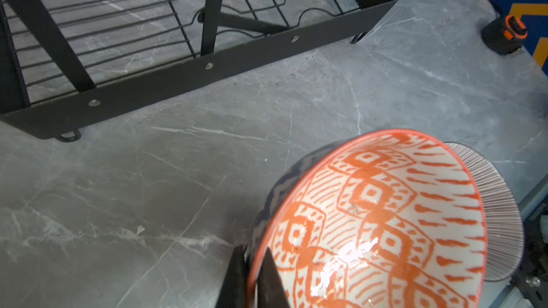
[request] Robot: what's my move to the black rack at [96, 12] in my own frame, on all axes?
A. 173 mm left / 79 mm up / 230 mm forward B. 173 mm left / 79 mm down / 230 mm forward C. 173 mm right / 79 mm up / 230 mm forward D. 173 mm right / 79 mm down / 230 mm forward
[reply] A. 173 mm left / 79 mm up / 230 mm forward
